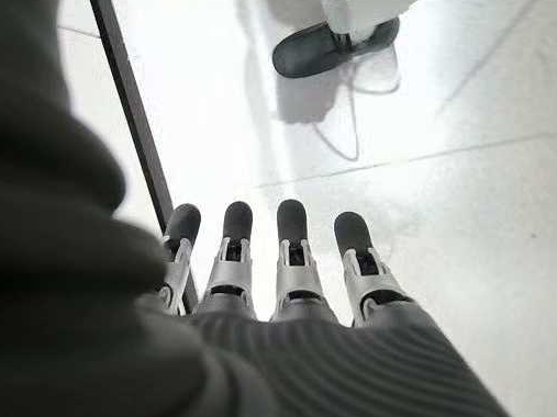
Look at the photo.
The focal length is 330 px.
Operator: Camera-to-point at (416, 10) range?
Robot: Approximately 505 mm
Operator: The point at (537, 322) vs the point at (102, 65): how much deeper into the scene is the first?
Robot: Approximately 80 mm
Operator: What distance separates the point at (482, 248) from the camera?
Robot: Approximately 558 mm
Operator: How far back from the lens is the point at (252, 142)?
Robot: Approximately 577 mm
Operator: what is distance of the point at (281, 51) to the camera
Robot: Approximately 521 mm
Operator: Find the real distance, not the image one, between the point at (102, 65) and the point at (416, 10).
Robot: Approximately 468 mm
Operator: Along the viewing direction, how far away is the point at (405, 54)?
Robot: Approximately 519 mm
